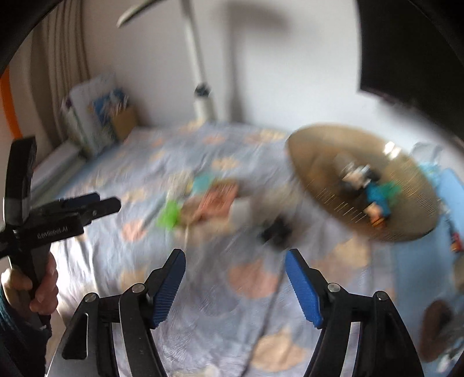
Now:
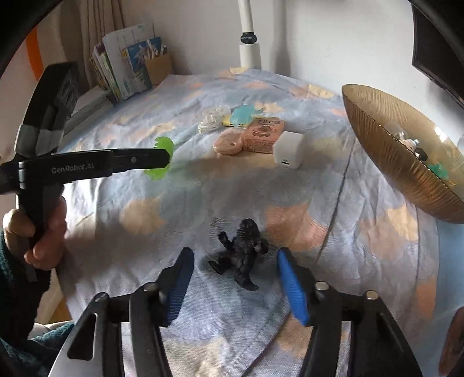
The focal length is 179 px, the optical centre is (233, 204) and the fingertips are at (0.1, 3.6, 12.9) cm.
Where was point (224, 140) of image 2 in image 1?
[189, 209]
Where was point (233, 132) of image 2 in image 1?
[195, 201]
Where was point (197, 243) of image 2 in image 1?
[183, 302]
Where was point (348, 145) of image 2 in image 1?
[296, 193]
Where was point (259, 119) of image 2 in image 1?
[215, 185]
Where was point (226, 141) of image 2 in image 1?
[190, 210]
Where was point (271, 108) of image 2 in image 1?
[228, 163]
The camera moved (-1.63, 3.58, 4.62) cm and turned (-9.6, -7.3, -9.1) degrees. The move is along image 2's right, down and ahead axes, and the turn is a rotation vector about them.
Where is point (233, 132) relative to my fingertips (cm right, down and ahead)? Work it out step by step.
In image 1: (195, 201)
Lens distortion: too large to triangulate
Depth ≈ 20.8 cm
Right of the camera ≈ 0.0 cm
Down from the camera ≈ -8.8 cm
Offset = (right, down, depth) − fingertips = (0.0, -8.8, 20.8) − (0.1, 3.6, 12.9) = (-0.1, -12.4, 7.9) cm
Between the fingers? no
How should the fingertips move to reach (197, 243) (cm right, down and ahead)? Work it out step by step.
In image 1: (183, 302)
Lens distortion: too large to triangulate
Depth ≈ 13.5 cm
Right of the camera = (x − centre x) × depth / focal length = (197 − 233) × 13.5 / 179 = -2.7 cm
Down from the camera = (y − centre y) × depth / focal length = (243 − 204) × 13.5 / 179 = 2.9 cm
Offset = (right, down, depth) − fingertips = (-2.7, 2.9, 13.5) − (0.1, 3.6, 12.9) = (-2.8, -0.7, 0.6) cm
Between the fingers? maybe
